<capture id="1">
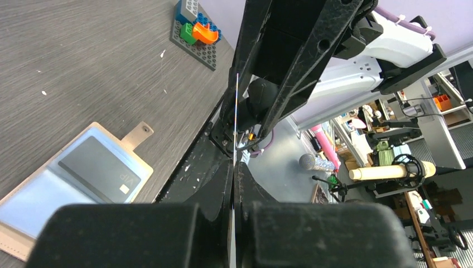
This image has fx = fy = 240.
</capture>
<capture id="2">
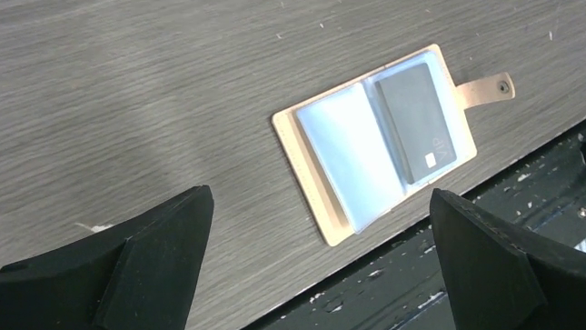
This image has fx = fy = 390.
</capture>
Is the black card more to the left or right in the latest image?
Right
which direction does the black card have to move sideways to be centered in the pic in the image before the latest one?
Right
